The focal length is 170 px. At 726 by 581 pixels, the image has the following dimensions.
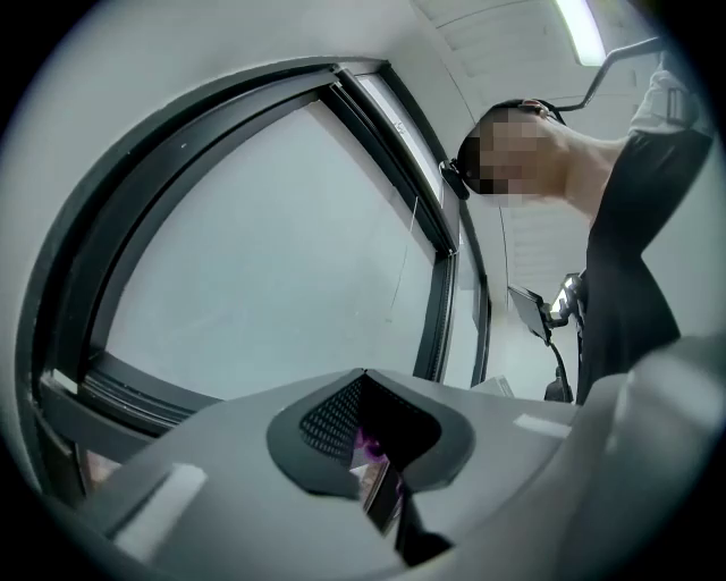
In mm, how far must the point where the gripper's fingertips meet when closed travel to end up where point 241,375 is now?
261

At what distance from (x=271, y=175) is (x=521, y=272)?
128.34 inches

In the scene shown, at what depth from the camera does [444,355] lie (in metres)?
0.668

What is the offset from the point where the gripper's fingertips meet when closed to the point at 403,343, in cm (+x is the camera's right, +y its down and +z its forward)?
(13.4, 13.8, 47.9)

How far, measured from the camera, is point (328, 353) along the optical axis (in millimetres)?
367

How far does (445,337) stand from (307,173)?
76.4cm

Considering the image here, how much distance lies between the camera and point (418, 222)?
0.715m

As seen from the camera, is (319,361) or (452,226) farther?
(452,226)

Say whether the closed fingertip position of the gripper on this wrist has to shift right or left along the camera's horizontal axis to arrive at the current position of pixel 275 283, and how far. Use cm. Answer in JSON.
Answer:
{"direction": "left", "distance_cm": 17.0}

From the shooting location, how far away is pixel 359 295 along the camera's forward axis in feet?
1.463

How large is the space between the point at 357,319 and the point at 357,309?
27mm

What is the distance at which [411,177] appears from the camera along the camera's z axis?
1.775 ft

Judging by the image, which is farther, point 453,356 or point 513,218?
point 513,218

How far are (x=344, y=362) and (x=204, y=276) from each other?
33.8 centimetres

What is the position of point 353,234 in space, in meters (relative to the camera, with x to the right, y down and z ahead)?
(-0.027, -0.148, 0.443)

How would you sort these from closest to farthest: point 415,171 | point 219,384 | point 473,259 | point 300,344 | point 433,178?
point 219,384
point 300,344
point 415,171
point 433,178
point 473,259

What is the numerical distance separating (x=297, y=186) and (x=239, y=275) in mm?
226

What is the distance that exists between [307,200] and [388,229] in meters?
0.297

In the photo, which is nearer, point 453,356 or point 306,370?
point 306,370

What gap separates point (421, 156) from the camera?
3.569 feet

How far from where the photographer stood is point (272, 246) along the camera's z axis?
29.1cm

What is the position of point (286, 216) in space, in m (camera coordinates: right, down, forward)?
(-0.154, -0.148, 0.311)

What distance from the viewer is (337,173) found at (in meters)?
0.409

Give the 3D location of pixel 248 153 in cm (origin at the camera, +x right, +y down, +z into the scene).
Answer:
(-22.3, -26.6, 24.4)

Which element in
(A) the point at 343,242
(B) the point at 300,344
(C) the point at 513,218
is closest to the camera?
(B) the point at 300,344

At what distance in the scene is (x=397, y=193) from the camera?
61.9 cm

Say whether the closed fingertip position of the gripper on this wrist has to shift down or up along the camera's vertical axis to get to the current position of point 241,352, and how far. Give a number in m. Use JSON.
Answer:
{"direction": "down", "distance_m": 0.050}
